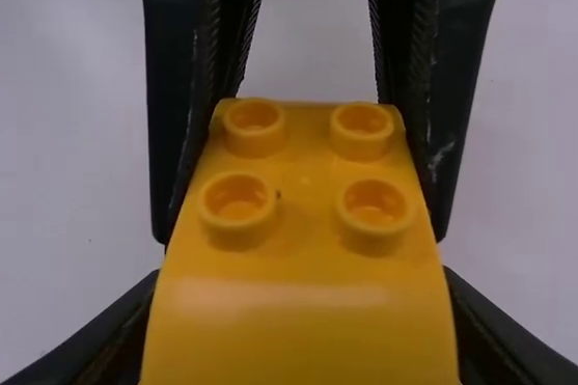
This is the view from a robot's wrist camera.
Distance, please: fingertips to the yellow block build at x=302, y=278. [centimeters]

Roughly 5.2 centimeters

